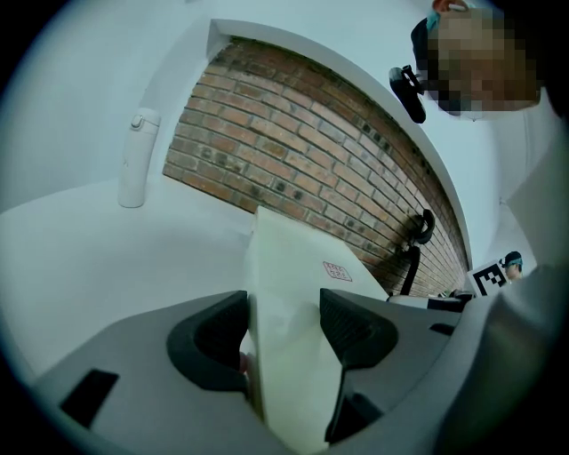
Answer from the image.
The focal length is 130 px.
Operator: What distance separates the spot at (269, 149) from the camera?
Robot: 48.4 cm
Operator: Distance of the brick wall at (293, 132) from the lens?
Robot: 47.0 cm
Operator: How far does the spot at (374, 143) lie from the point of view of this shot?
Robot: 50.3 cm
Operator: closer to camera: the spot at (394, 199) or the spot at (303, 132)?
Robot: the spot at (303, 132)
